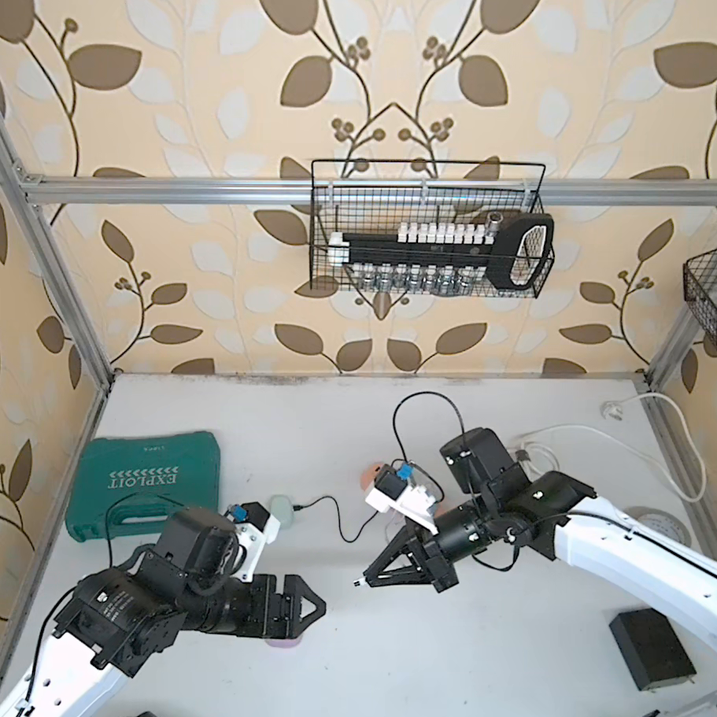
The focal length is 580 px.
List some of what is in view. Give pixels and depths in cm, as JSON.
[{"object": "green plastic tool case", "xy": [116, 489], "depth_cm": 99.5}, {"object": "black white socket set", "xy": [510, 250], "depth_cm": 84.5}]
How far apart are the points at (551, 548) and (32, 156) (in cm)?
95.3
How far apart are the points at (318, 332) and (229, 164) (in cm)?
36.4
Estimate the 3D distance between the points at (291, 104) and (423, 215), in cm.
26.1
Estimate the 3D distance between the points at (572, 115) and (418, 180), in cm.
24.1
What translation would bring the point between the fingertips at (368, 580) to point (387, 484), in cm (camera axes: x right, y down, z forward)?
2.0, -12.1, -4.5
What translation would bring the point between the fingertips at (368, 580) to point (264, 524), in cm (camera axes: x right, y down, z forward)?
-12.3, -7.3, -3.1
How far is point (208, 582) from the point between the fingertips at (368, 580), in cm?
22.0
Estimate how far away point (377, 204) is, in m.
0.933
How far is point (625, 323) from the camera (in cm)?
116.2
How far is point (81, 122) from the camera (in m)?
0.872
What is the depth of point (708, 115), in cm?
85.8
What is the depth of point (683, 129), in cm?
87.1
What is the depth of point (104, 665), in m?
0.460
